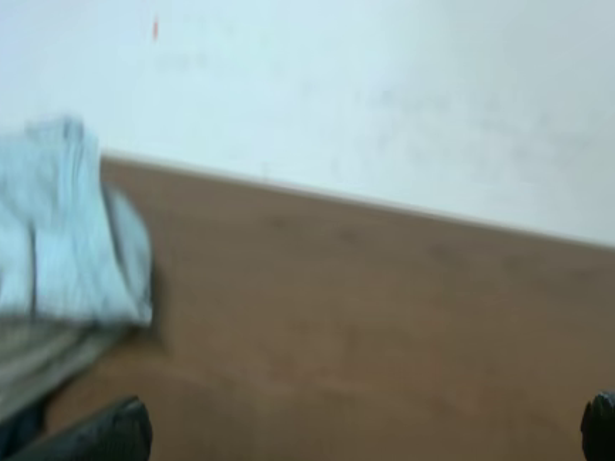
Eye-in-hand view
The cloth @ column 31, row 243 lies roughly 10 inches from the fingertips.
